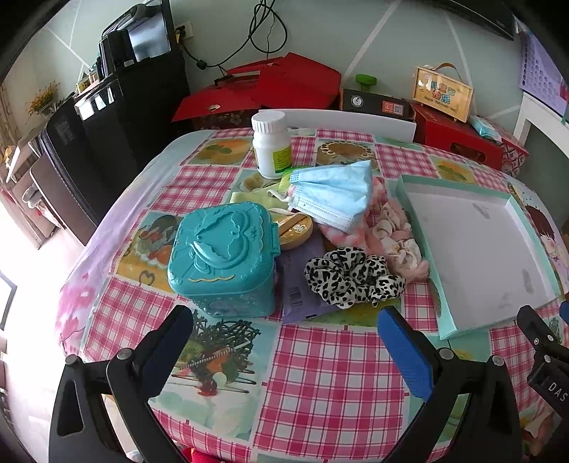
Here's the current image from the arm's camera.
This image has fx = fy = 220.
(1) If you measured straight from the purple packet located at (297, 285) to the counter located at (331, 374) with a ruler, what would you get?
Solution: about 8.9 centimeters
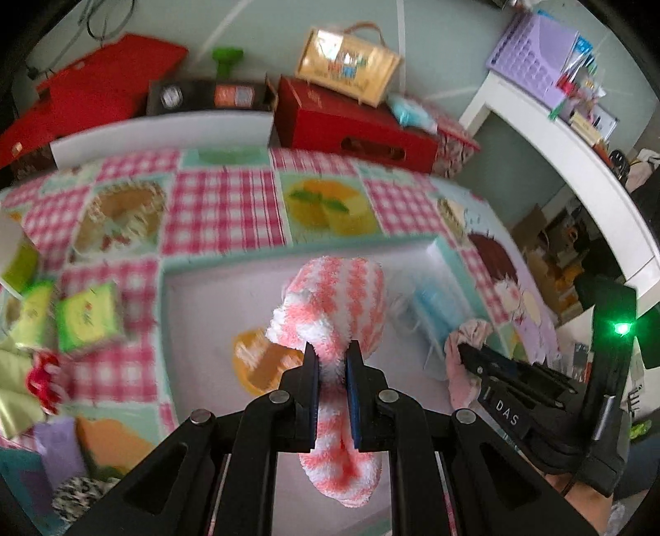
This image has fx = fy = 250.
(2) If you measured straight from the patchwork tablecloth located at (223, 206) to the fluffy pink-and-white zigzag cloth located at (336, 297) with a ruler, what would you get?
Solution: about 18.1 centimeters
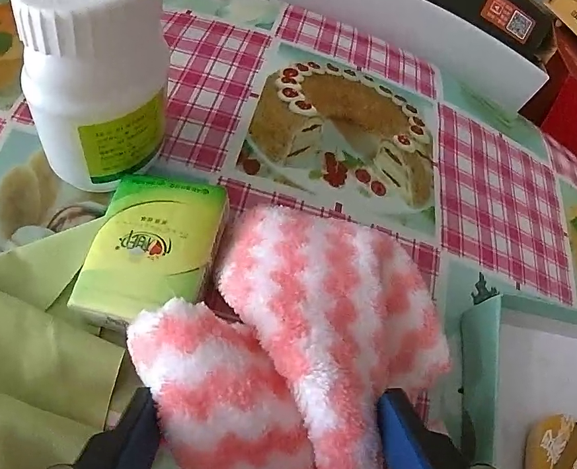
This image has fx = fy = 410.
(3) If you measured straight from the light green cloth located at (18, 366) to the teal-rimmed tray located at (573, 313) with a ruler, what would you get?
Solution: about 27.3 centimeters
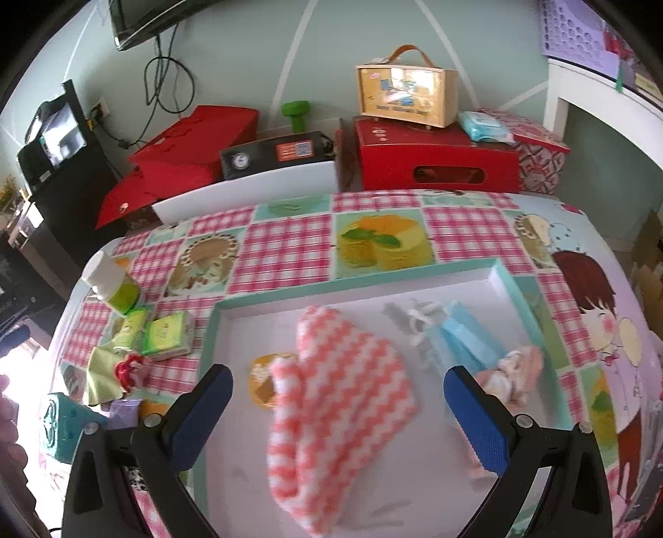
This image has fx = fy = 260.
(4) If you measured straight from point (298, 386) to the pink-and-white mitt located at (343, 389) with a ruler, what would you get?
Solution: about 3.1 centimeters
